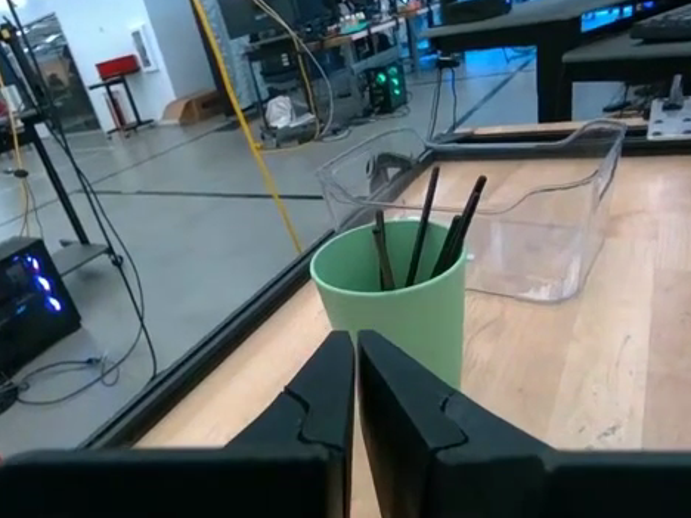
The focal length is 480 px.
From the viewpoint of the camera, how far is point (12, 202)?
361.8 cm

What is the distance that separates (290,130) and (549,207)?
4.40 metres

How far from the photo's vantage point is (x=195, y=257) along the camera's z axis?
2693 mm

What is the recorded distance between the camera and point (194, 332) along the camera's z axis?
2.01 m

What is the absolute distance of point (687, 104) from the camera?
70.3 centimetres

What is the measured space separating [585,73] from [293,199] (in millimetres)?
2388

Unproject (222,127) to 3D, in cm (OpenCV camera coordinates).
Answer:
(-145.9, -154.7, 553.5)

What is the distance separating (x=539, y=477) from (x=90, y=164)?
5.81 meters

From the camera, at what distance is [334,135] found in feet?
14.78

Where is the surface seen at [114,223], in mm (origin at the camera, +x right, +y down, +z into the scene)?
(-1763, -271, 3503)

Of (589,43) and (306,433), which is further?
(589,43)

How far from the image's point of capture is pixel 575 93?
1.08m

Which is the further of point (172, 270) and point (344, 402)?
point (172, 270)

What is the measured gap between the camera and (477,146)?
74.3 centimetres

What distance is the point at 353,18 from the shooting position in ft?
15.18

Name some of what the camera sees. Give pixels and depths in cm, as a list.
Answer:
- green cup (390, 300): 23.7 cm

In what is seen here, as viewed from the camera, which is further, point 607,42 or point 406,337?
point 607,42

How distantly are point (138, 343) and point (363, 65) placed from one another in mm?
3519
